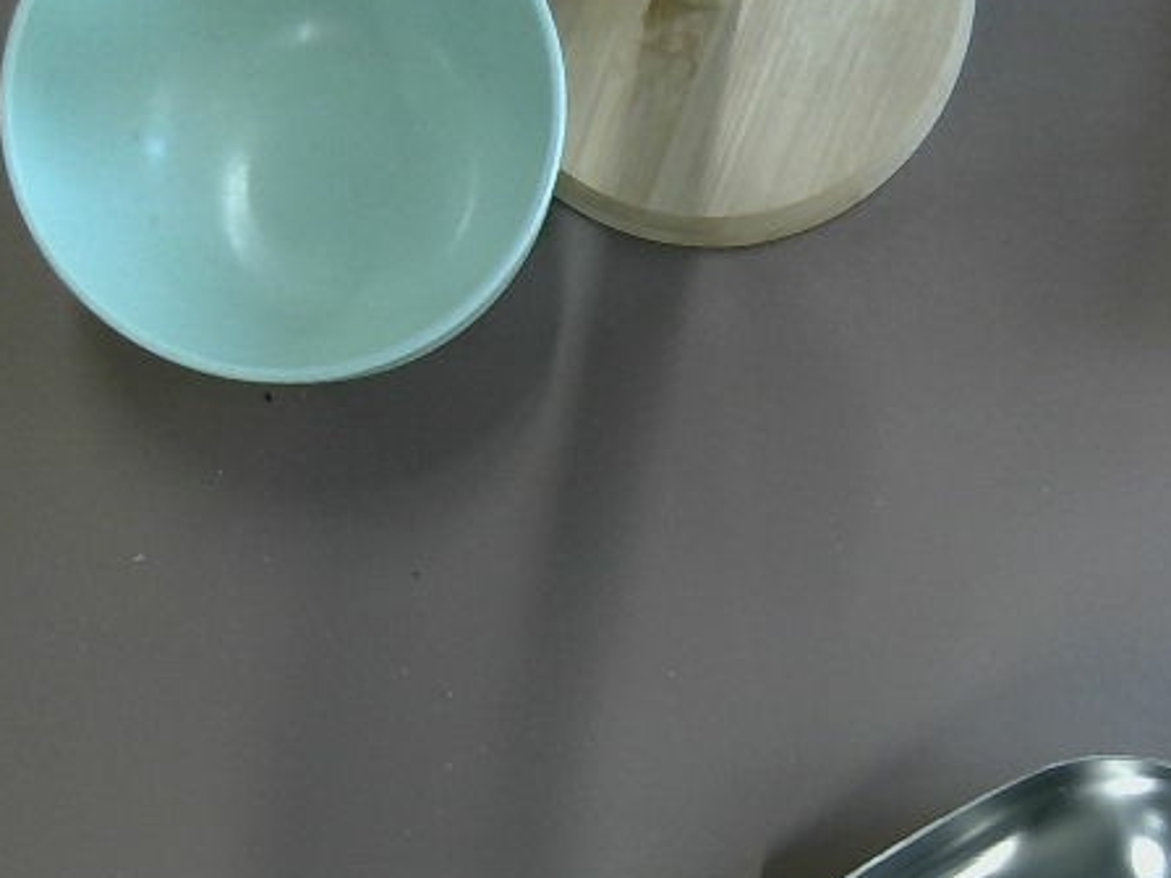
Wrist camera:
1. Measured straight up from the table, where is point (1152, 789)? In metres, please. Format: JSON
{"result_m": 0.039}
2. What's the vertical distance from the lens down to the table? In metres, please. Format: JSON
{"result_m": 0.346}
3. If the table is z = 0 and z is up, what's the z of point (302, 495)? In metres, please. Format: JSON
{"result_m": 0.000}
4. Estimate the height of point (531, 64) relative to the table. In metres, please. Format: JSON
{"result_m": 0.042}
